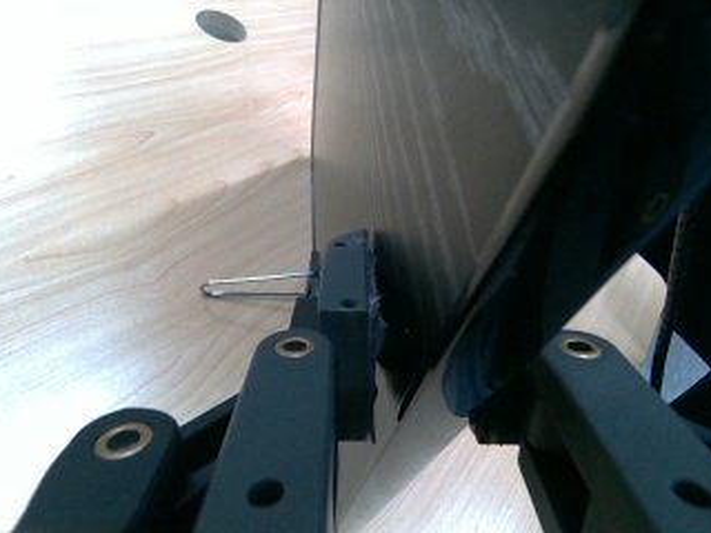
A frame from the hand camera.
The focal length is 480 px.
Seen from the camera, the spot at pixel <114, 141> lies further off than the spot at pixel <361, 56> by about 173 mm.
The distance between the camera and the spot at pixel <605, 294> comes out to 486 mm.
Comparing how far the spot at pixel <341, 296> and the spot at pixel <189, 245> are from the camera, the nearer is the spot at pixel <341, 296>.
